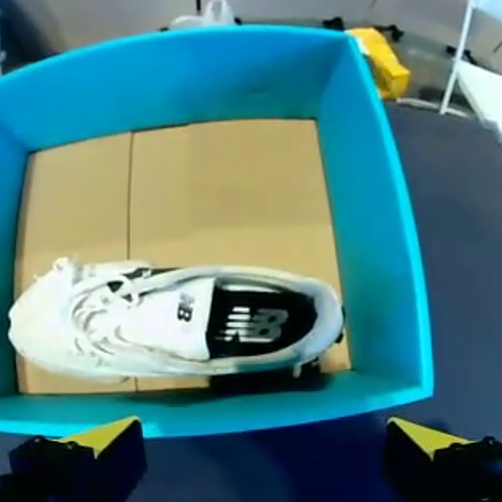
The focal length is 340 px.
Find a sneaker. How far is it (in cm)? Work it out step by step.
Pixel: (108, 323)
Opposite edges: (174, 374), (177, 270)
Apparent span = sqrt((177 - 174)**2 + (374 - 270)**2) = 104 px
True span ~ 6.8 cm
Depth = focal length * true span / apparent span = 340 * 6.8 / 104 = 22.2 cm
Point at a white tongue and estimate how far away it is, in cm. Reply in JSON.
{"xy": [169, 319], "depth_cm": 21.1}
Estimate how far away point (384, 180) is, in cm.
22.2
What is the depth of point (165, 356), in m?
0.20
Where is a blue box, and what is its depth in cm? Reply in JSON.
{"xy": [207, 74], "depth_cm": 26.2}
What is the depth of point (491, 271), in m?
0.36
